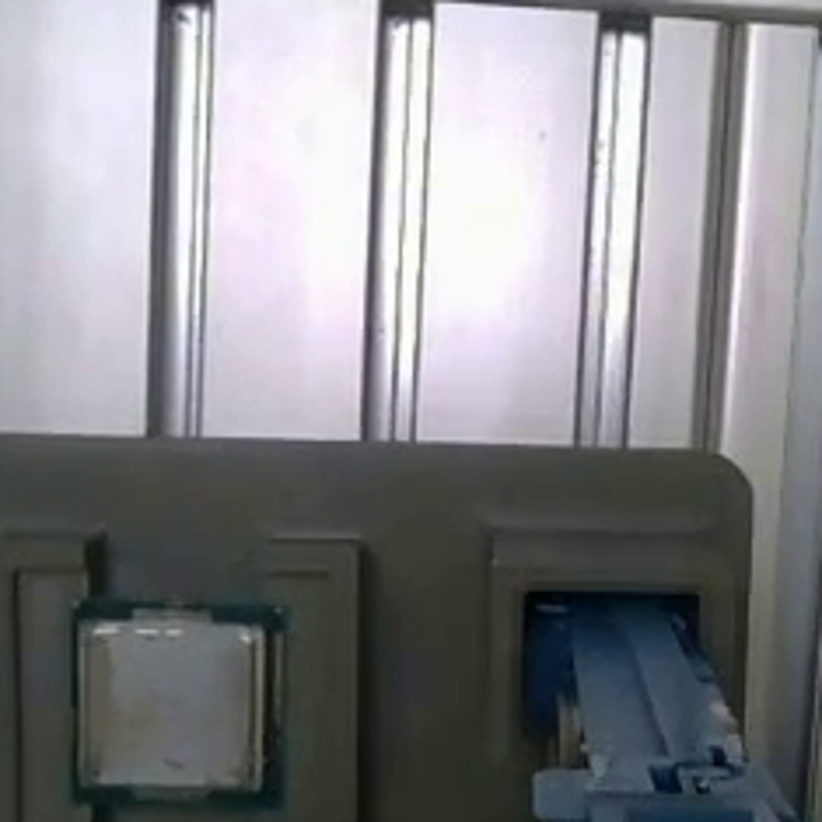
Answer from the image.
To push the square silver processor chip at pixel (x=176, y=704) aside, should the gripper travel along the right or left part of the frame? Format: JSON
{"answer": "left"}
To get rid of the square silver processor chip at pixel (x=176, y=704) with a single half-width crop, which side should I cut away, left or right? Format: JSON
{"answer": "left"}
